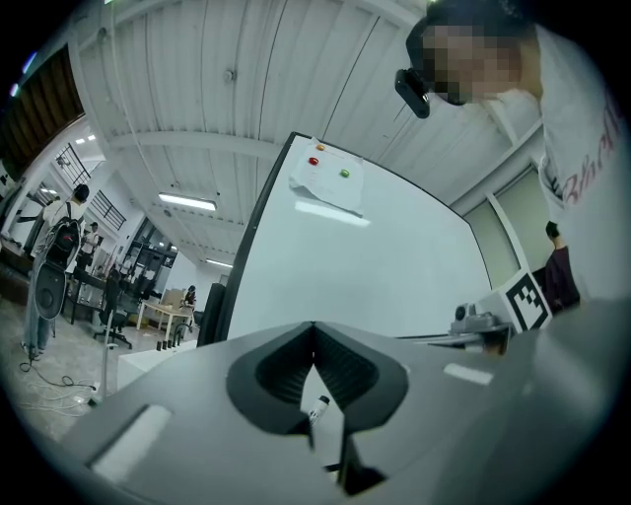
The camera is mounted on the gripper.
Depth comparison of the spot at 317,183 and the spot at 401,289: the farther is the spot at 317,183.
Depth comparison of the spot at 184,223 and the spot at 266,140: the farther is the spot at 184,223.
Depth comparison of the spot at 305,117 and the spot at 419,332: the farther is the spot at 305,117.
